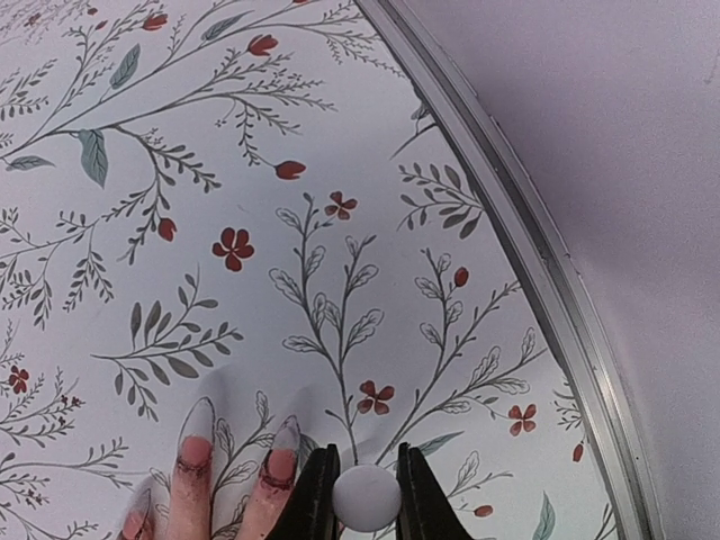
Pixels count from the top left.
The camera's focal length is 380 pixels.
more distant of the surface at [153, 170] / the surface at [143, 452]: the surface at [153, 170]
depth reading for the surface at [595, 407]: 153 millimeters
3D dist the surface at [153, 170] to the surface at [143, 452]: 120 millimeters
true distance the surface at [686, 251] to the surface at [595, 407]: 85 millimeters
